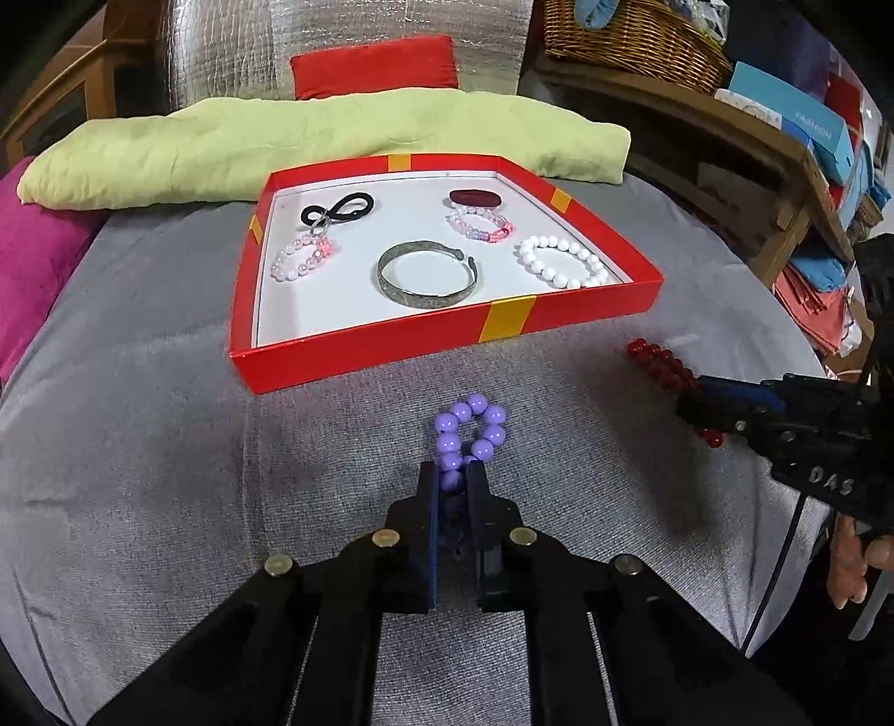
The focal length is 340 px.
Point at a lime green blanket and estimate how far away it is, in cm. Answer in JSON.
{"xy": [215, 149], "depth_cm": 22.9}
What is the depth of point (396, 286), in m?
0.200
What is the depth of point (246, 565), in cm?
10.1
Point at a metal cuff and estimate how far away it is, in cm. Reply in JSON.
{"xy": [395, 293], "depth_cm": 19.0}
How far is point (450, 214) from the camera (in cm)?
26.6
